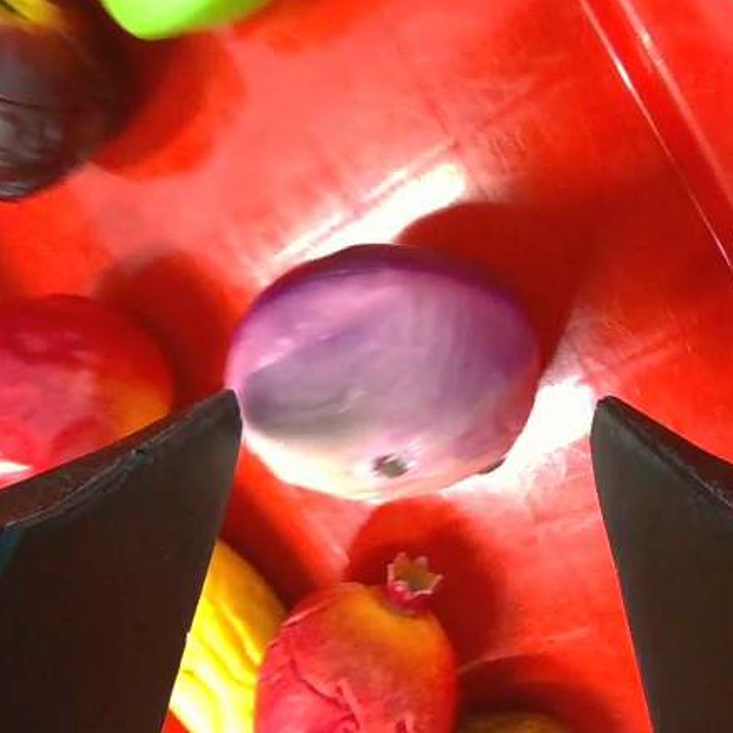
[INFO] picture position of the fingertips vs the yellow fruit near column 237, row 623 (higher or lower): higher
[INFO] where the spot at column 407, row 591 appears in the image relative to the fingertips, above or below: below
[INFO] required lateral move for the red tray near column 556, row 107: right
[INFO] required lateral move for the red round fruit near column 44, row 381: left
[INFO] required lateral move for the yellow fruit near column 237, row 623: left
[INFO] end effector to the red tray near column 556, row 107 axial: 7.3 centimetres
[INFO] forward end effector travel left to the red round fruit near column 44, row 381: 2.8 centimetres
